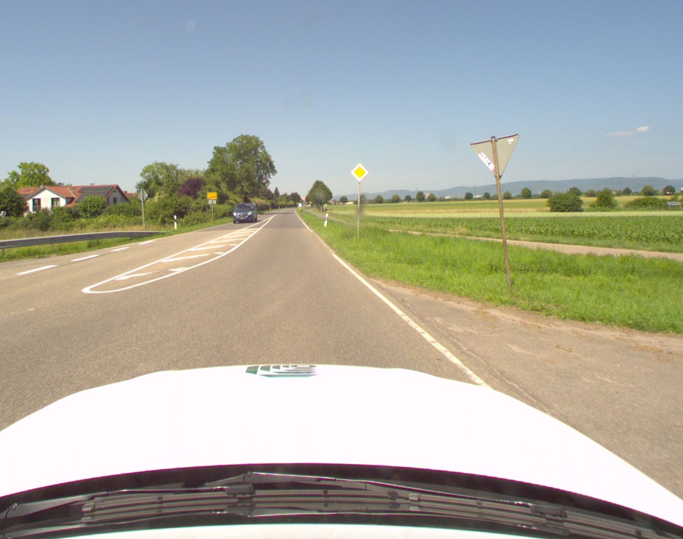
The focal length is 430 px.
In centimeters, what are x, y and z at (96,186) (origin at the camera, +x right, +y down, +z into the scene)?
(-4162, -1348, 6648)

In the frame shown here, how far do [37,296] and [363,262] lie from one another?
7.25 meters

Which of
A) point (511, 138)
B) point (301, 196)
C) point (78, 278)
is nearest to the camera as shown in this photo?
point (511, 138)

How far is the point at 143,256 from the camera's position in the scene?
1375 cm

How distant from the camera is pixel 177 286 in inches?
316

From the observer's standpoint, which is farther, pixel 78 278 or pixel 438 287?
pixel 78 278

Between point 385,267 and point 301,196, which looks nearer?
point 385,267

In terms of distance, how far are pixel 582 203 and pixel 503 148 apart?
251 feet

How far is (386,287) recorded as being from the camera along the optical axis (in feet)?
27.2

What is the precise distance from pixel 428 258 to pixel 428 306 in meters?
5.60

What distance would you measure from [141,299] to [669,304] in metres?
8.12

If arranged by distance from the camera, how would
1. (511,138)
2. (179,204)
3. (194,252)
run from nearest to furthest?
(511,138), (194,252), (179,204)

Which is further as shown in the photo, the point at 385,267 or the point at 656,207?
the point at 656,207

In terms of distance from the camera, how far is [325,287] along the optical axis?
8.11 metres

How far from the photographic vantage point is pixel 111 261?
12.6 meters

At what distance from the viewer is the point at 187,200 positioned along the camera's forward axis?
149 feet

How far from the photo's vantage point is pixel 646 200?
259 feet

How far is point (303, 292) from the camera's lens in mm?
7640

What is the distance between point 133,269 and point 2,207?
195ft

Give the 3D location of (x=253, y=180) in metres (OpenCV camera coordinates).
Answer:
(-15.93, -15.38, 73.64)

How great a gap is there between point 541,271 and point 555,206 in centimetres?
7216

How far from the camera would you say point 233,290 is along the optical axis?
7648 millimetres

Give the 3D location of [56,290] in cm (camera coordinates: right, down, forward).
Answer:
(-569, 45, 796)
